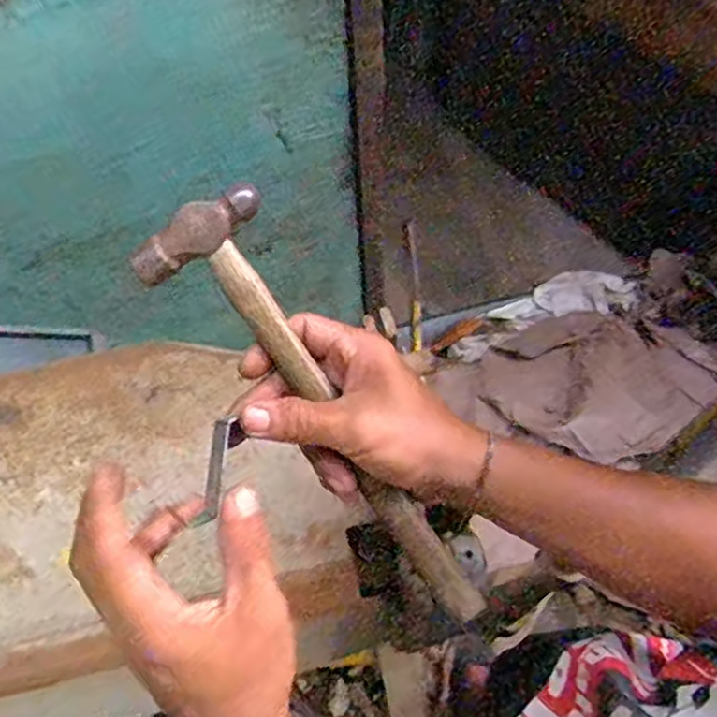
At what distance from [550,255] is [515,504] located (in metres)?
1.378

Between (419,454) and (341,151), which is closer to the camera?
(419,454)

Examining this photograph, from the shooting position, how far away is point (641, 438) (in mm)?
1347

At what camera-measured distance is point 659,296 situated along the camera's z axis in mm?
1551

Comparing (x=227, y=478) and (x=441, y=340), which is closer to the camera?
(x=227, y=478)

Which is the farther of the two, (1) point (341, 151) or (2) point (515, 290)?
(2) point (515, 290)

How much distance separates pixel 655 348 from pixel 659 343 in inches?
0.76

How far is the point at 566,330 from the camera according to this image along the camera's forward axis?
4.976 ft

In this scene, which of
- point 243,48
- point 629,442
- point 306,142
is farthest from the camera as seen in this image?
point 629,442

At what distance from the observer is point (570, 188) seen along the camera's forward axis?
1615 mm

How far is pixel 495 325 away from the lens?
162.8cm

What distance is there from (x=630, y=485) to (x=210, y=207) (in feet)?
0.933

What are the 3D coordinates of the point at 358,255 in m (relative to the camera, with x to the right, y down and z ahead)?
(0.001, -0.192, 1.224)

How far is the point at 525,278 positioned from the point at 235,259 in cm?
138.7

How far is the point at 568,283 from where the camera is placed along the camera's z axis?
1642 mm

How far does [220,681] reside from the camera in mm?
311

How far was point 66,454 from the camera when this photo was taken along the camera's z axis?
0.614 meters

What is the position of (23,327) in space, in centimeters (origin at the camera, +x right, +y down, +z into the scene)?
(-59.4, -5.6, 117.2)

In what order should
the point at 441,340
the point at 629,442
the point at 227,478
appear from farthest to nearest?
the point at 441,340 > the point at 629,442 > the point at 227,478

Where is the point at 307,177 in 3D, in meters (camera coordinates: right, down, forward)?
(-0.081, -0.288, 1.049)

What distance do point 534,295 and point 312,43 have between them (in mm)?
959

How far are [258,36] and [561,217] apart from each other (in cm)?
103.5

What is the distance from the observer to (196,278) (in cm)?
118.2
